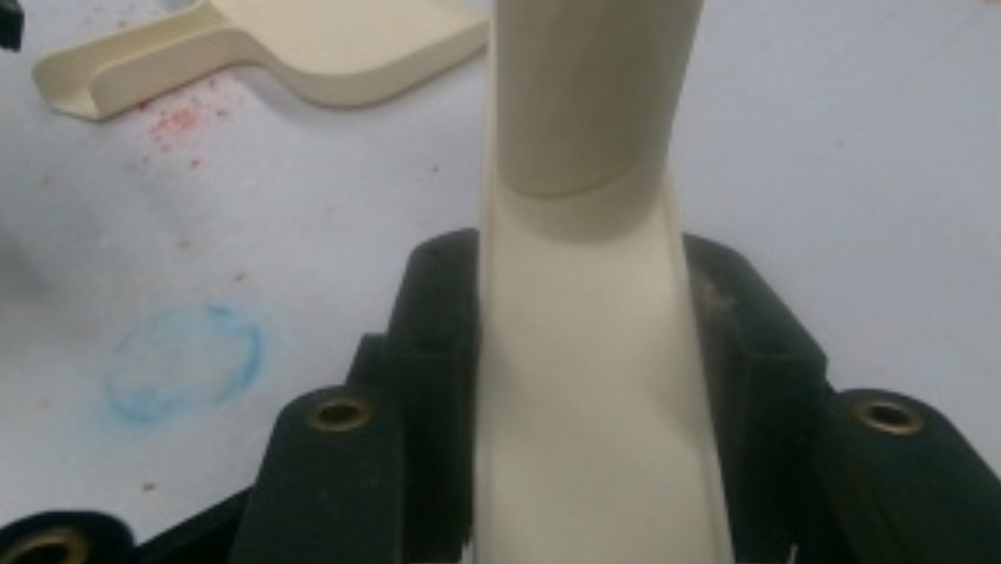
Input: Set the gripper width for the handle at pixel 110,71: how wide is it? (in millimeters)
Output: 30
